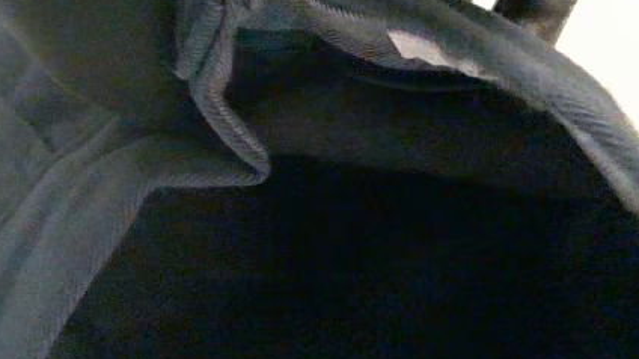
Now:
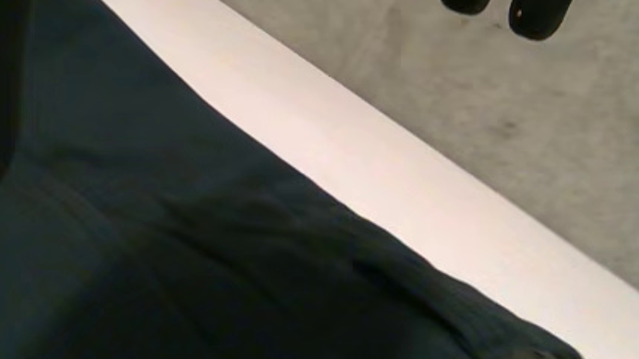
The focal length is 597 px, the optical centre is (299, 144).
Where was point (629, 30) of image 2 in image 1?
out of view
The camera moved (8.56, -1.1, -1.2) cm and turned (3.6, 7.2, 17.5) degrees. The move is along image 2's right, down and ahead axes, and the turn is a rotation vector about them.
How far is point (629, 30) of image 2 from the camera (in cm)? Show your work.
Same point in image 1: out of view, so can't triangulate
Estimated depth ≈ 63.1 cm
